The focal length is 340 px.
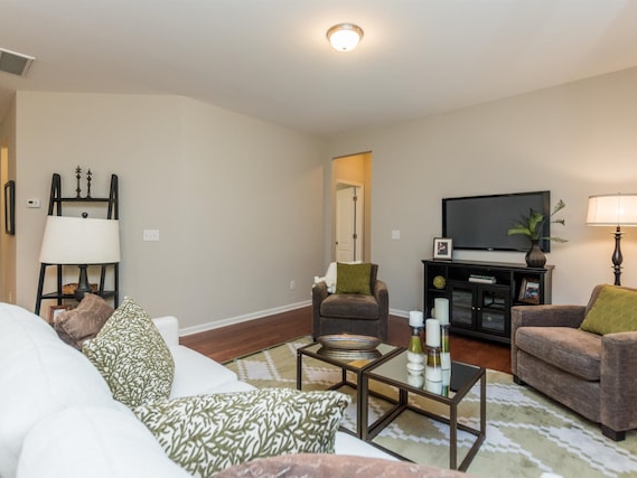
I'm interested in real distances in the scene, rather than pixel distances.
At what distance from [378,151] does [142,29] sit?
3.00 metres

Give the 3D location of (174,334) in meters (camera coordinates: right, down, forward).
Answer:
(-0.85, 0.56, 2.03)

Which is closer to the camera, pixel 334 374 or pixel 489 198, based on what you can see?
pixel 334 374

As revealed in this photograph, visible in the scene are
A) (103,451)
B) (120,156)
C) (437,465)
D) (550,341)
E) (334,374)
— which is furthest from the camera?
(120,156)

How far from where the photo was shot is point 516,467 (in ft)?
5.14

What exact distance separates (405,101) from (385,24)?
4.72ft

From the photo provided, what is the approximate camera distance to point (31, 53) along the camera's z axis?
8.84 ft

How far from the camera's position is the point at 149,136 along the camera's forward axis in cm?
356

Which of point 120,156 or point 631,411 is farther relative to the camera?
point 120,156

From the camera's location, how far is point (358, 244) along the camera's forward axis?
6.28m

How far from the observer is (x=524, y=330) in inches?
89.8

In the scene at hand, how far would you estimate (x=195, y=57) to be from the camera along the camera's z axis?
274 centimetres

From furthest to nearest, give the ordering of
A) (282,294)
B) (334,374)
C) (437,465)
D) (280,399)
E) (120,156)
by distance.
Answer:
(282,294)
(120,156)
(334,374)
(437,465)
(280,399)

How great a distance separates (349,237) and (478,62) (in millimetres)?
3892

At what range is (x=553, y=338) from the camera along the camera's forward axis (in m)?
2.10

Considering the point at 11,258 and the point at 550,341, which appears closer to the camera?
the point at 550,341

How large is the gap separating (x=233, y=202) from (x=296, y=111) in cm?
130

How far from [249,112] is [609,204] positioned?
3.64 metres

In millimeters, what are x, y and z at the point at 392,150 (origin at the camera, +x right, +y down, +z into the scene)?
(977, -1163, 4427)

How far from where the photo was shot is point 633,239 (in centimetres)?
282

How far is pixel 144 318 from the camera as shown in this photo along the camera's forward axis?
59.0 inches

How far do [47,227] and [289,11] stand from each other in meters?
2.36

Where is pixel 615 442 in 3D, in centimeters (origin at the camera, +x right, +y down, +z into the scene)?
(157, 108, 174)
